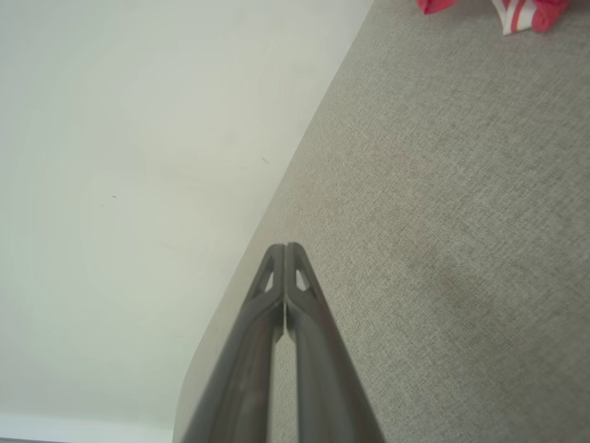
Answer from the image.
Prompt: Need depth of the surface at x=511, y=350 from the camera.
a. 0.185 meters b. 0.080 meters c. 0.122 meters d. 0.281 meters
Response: c.

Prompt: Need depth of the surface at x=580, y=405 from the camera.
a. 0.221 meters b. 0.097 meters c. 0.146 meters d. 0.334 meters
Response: b.

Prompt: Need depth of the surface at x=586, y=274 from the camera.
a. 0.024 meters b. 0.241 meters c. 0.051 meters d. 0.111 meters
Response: d.

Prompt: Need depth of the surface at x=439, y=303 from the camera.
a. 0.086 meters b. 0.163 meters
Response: b.

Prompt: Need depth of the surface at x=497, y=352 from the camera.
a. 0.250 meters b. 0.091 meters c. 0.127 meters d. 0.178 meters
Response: c.

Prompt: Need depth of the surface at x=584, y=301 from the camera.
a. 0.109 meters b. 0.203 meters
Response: a.

